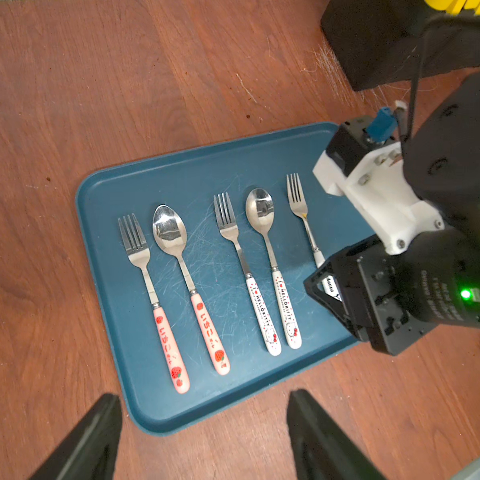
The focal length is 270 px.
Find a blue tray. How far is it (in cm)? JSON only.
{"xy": [179, 179], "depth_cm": 33.3}
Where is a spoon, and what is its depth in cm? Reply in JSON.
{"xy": [169, 227], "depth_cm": 29.5}
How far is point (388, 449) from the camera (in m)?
0.30
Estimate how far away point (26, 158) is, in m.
0.31
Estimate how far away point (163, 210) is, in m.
0.30
